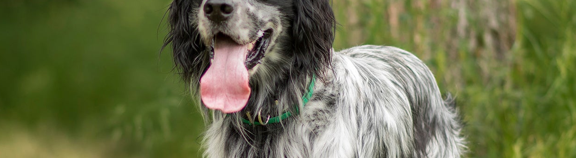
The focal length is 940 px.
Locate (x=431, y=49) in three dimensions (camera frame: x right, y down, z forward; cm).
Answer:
(56, -12, 386)

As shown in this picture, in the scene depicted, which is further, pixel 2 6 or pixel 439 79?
pixel 2 6

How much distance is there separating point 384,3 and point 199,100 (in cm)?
134

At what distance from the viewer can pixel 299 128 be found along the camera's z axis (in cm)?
246

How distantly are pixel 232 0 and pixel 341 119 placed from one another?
442mm

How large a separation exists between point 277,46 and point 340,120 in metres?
0.25

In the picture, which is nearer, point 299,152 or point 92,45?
point 299,152

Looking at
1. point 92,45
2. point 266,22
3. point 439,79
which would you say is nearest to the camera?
point 266,22

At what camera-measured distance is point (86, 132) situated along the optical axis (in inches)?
295

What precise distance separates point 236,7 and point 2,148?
5.25 m

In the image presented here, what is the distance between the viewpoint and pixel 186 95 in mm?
2906

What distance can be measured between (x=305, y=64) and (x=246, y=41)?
209 mm

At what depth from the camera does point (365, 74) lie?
8.72 ft

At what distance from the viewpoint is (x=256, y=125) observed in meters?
2.51

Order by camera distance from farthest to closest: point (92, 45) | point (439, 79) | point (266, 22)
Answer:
point (92, 45) → point (439, 79) → point (266, 22)

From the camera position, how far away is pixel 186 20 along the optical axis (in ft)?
8.35

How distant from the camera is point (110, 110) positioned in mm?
7232

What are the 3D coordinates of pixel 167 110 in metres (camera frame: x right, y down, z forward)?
(-0.51, 0.13, 4.00)

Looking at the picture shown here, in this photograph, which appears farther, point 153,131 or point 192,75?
point 153,131

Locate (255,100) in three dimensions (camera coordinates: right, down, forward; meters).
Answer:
(-0.09, 0.06, 2.48)

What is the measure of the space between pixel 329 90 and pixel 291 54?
0.14m

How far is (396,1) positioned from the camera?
12.8 ft

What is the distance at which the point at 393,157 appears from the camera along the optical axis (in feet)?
8.85
